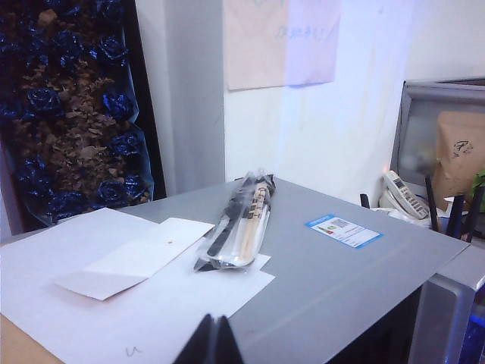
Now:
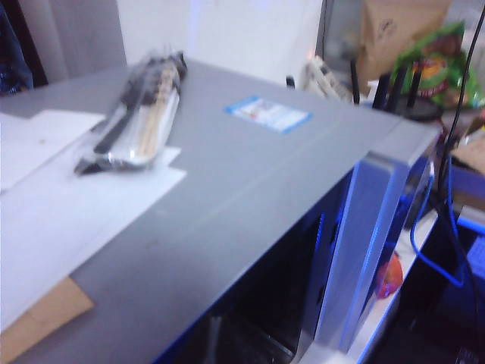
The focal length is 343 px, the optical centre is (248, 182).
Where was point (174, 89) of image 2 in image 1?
[266, 206]
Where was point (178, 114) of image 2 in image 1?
[268, 226]
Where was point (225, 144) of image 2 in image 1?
[306, 255]
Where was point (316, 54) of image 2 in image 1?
[391, 169]
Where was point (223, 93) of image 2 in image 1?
[304, 210]
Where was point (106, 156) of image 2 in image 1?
[216, 258]
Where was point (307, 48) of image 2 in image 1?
[381, 163]
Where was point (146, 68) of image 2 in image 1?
[245, 187]
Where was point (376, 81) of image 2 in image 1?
[452, 198]
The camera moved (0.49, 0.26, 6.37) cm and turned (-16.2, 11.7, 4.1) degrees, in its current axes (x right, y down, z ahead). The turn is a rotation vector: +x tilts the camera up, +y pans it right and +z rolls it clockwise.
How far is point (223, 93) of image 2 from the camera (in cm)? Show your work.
Same point in image 1: (304, 210)
Lens distortion: small
With the camera's turn undone = (304, 210) rotated by (16.2, -11.7, -4.1) degrees = (232, 110)
Shift in y = 110 - 93 = 17 px
Pixels from centre = 110 - 182 = -72 px
Depth = (focal length * move down - pixels from centre * move ahead) / shift = (343 * 0.26 - (-72) * 6.37) / 17 = (89.18 - (-458.64)) / 17 = 547.82 / 17 = 32.2 cm
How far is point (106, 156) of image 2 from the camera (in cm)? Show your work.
Same point in image 1: (216, 258)
Lens distortion: small
With the camera's turn undone = (216, 258) rotated by (16.2, -11.7, -4.1) degrees = (146, 165)
Shift in x = 146 - 106 = 40 px
Pixels from centre = 146 - 248 = -102 px
Depth = (focal length * move right - pixels from centre * move ahead) / shift = (343 * 0.49 - (-102) * 6.37) / 40 = (168.07 - (-649.74)) / 40 = 817.81 / 40 = 20.4 cm
